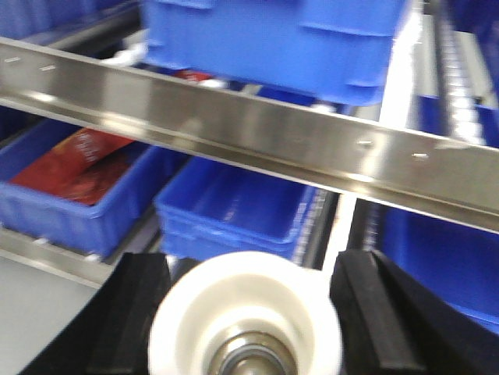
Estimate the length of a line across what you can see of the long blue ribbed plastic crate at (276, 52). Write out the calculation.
Physical span ≈ 31.7 cm
Opposite edges: (149, 52), (390, 52)
Span in pixels = 390 − 149 = 241 px
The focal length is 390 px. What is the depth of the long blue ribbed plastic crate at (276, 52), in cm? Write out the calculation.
Distance = focal length × physical span / span in pixels = 390 × 31.7 / 241 = 51.3 cm
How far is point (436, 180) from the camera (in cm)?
43.4
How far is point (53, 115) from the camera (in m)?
0.569
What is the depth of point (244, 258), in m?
0.118
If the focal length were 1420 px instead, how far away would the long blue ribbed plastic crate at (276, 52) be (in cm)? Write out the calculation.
Distance = focal length × physical span / span in pixels = 1420 × 31.7 / 241 = 186.8 cm
